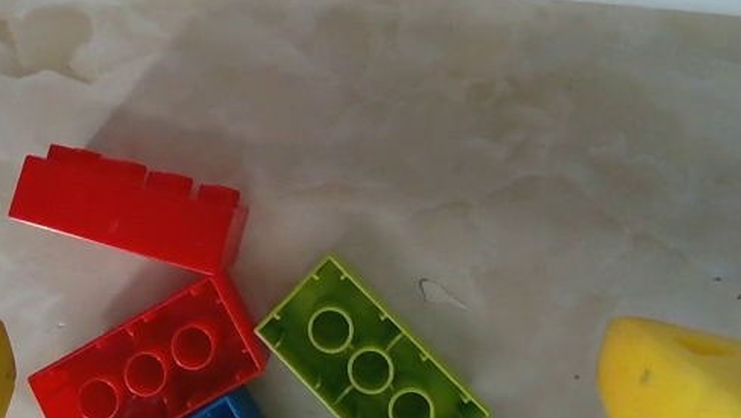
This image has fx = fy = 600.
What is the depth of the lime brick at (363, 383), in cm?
16.9
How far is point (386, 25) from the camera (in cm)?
20.3
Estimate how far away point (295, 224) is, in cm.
19.8
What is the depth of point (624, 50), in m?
0.20
